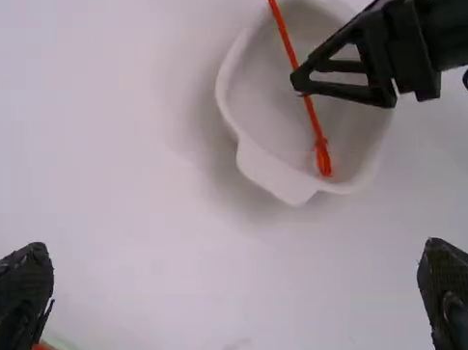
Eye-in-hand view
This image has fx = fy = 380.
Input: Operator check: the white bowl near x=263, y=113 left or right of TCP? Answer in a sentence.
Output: In the photo, the white bowl near x=263, y=113 is found to the right of the gripper.
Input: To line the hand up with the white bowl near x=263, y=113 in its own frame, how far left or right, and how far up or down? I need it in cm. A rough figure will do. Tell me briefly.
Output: Move 2 centimetres to the right and 6 centimetres down.
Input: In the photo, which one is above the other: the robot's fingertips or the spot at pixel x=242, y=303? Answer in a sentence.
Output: The robot's fingertips appear above the spot at pixel x=242, y=303 in the photo.
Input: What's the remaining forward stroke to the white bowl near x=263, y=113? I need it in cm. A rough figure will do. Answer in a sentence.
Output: The remaining forward travel before the fingers are even with the white bowl near x=263, y=113 is 23 centimetres.
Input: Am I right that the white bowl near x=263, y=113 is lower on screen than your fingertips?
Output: No.
